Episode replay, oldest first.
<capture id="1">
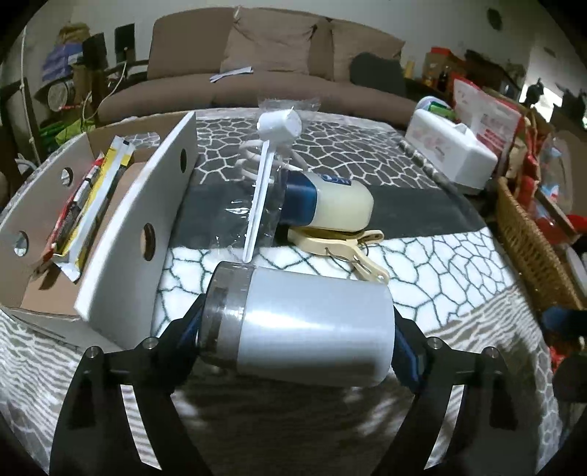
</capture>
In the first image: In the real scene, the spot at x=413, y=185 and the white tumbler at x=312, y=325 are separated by 11.5 inches, point to point.
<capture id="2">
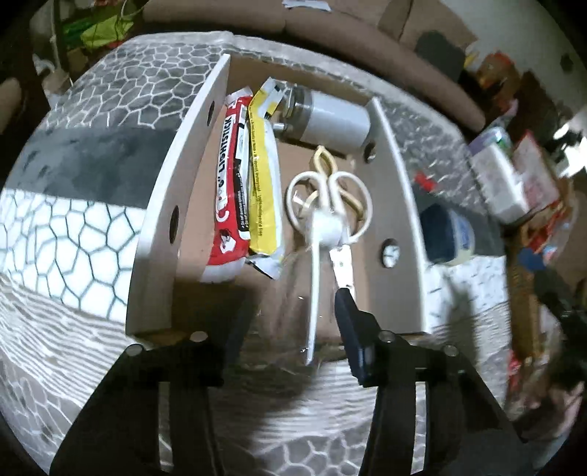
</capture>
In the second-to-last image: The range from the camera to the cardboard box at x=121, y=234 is 3.6 inches.
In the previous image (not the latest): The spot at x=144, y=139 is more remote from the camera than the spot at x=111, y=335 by 9.3 inches.
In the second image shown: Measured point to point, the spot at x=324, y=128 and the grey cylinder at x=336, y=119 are 0.6 inches apart.
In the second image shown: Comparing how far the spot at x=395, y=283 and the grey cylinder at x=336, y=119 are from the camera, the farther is the grey cylinder at x=336, y=119.
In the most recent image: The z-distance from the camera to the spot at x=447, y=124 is 18.3 inches.
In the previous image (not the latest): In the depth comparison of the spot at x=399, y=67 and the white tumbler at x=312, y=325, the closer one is the white tumbler at x=312, y=325.
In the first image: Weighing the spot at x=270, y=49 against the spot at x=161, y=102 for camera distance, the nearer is the spot at x=161, y=102.
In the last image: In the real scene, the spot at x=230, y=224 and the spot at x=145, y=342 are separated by 3.9 inches, point to point.
